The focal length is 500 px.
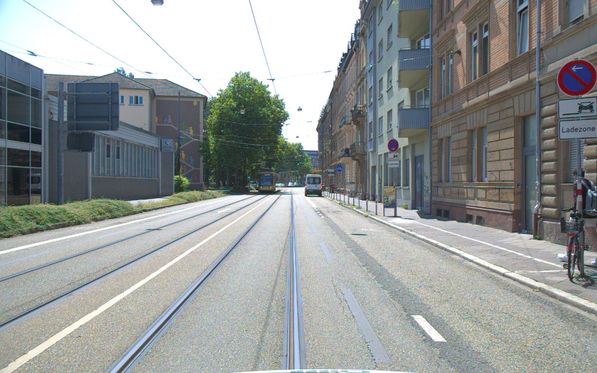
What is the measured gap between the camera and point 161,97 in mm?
75869

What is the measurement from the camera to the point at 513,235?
14286 millimetres

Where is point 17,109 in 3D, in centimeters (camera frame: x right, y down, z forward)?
(-1521, -376, 2672)

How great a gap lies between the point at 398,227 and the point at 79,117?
2015 centimetres

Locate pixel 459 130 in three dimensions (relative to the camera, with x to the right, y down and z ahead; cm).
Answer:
(628, -205, 2017)

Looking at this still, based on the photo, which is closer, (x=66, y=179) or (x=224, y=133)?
(x=66, y=179)

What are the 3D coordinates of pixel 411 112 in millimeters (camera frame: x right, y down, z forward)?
(5261, -3267, 24342)

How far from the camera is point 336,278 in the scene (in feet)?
26.9

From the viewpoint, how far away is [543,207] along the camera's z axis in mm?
13393

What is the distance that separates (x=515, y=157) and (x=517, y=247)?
421 cm

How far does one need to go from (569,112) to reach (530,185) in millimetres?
7267

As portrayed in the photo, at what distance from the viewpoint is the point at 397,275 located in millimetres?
8482

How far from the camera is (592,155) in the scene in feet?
37.0

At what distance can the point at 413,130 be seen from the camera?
2548cm

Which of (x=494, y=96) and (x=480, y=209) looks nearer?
(x=494, y=96)

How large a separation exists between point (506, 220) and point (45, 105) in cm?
2373

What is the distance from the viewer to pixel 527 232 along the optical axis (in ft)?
48.7

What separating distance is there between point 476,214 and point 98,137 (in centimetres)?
2677

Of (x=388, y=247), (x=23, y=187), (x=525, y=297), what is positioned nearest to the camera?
(x=525, y=297)

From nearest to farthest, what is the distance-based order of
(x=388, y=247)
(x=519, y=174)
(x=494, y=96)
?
(x=388, y=247)
(x=519, y=174)
(x=494, y=96)

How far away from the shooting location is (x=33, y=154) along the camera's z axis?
26.7 m

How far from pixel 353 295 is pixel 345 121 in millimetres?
55276

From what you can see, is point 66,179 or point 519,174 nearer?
point 519,174
